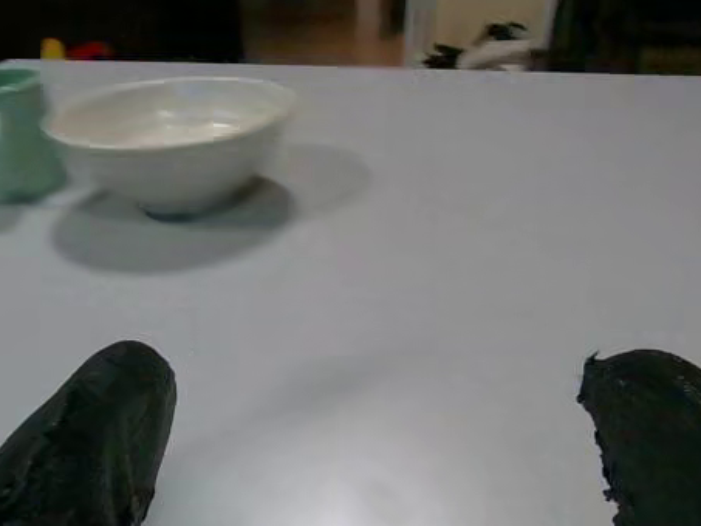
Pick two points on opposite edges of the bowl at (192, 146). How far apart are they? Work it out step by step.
Real size ~ 12.3 cm
Edge pixels: (62, 146), (276, 146)
Size in the image = 276 - 62 = 214 px
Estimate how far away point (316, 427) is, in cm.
25.1
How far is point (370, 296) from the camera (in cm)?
32.7
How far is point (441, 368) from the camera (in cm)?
27.6
